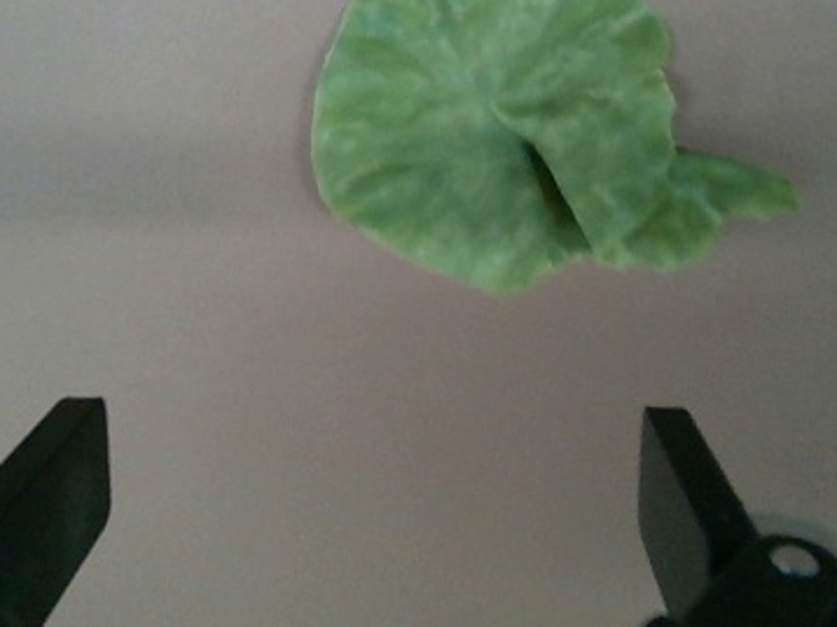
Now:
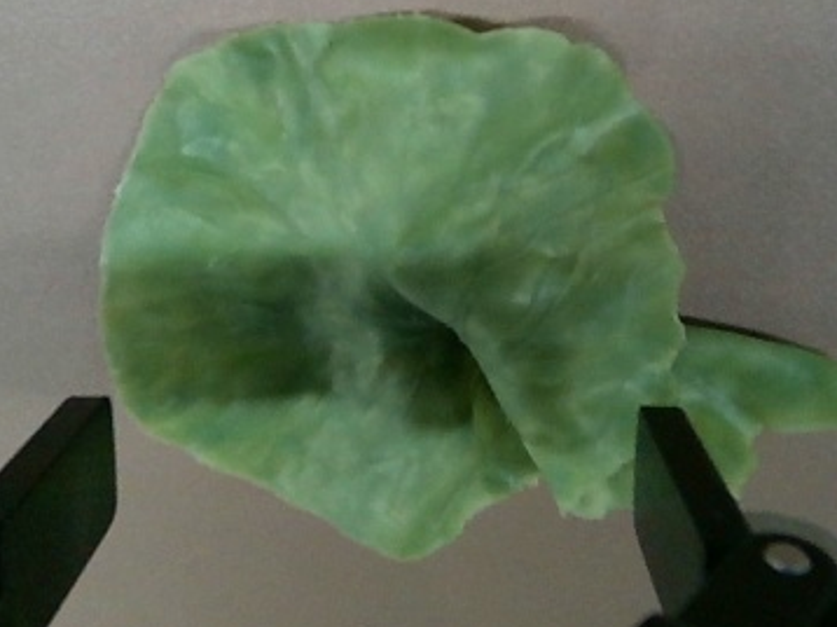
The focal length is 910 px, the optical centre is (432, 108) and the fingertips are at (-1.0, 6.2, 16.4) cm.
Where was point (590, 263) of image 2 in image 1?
[617, 102]
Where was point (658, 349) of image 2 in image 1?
[658, 159]
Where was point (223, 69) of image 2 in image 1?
out of view
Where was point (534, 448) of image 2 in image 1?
[581, 219]
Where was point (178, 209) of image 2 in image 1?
[365, 69]
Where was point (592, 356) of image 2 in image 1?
[618, 161]
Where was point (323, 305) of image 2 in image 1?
[451, 131]
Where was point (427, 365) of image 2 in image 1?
[517, 168]
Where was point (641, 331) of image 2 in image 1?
[649, 146]
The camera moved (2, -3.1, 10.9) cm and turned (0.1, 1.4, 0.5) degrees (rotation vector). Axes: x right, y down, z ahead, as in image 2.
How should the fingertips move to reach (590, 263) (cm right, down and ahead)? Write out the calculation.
Match in image 1: (617, 102)
Lens distortion: small
Without the rotation = (617, 102) rotated by (-0.1, -1.4, -0.5) degrees = (594, 102)
Disparity in y = 102 - 263 = -161 px
Pixels from centre = 102 - 108 = -6 px
Depth = (focal length · move down - pixels from centre · move ahead) / disparity = (910 · (-3.1) - (-6) · 10.9) / (-161) = (-2821 - (-65.4)) / (-161) = -2755.6 / (-161) = 17.1 cm
Right of the camera = (x - centre x) · depth / focal length = (590 - 432) · 17.1 / 910 = 3.0 cm
Down from the camera = (y - centre y) · depth / focal length = (263 - 108) · 17.1 / 910 = 2.9 cm
Offset = (right, down, depth) - fingertips = (3.0, 2.9, 17.1) - (-1.0, 6.2, 16.4) = (4.0, -3.3, 0.7) cm
If I closed now, would that point be between the fingertips? no
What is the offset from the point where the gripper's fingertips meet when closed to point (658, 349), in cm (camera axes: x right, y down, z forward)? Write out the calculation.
Match in image 1: (658, 159)
Lens distortion: small
Without the rotation = (658, 159) rotated by (-0.1, -1.4, -0.5) degrees = (635, 158)
Disparity in y = 158 - 349 = -191 px
Pixels from centre = 158 - 108 = 50 px
Depth = (focal length · move down - pixels from centre · move ahead) / disparity = (910 · (-3.1) - 50 · 10.9) / (-191) = (-2821 - 545) / (-191) = -3366 / (-191) = 17.6 cm
Right of the camera = (x - centre x) · depth / focal length = (658 - 432) · 17.6 / 910 = 4.4 cm
Down from the camera = (y - centre y) · depth / focal length = (349 - 108) · 17.6 / 910 = 4.7 cm
Offset = (right, down, depth) - fingertips = (4.4, 4.7, 17.6) - (-1.0, 6.2, 16.4) = (5.4, -1.5, 1.2) cm
If I closed now, would that point be between the fingertips? no
